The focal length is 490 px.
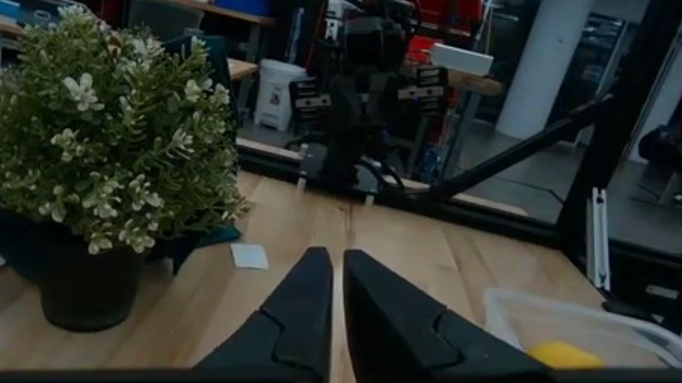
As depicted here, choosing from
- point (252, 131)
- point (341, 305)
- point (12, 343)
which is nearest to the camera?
point (12, 343)

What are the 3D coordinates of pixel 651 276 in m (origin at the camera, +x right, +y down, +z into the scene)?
(0.502, 0.139, 0.842)

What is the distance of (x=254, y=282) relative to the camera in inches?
18.72

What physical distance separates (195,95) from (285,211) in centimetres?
39.3

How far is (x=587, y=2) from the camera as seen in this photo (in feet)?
16.56

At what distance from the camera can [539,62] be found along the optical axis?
5.20 metres

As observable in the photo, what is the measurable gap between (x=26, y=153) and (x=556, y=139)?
73.2 cm

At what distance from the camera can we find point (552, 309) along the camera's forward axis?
43.2 cm

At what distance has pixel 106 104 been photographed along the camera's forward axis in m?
0.27

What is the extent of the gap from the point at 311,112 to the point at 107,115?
355 mm

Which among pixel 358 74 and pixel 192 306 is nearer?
pixel 192 306

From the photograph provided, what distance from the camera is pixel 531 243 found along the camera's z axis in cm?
82.9

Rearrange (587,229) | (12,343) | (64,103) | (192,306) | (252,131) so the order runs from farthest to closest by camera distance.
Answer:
(252,131) > (587,229) > (192,306) > (12,343) > (64,103)

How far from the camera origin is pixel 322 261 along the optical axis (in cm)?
9.8

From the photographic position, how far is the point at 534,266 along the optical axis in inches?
28.79

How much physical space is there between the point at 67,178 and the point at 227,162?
0.11 metres

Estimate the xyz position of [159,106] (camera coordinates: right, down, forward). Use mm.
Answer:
(-110, -51, 285)

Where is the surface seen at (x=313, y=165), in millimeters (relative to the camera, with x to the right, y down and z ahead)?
(-49, -45, 832)

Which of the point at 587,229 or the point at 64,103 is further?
the point at 587,229

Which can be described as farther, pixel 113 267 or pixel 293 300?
pixel 113 267

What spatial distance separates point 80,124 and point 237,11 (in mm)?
4775

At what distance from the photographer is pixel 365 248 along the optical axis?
2.075 feet

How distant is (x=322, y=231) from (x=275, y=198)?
0.361ft
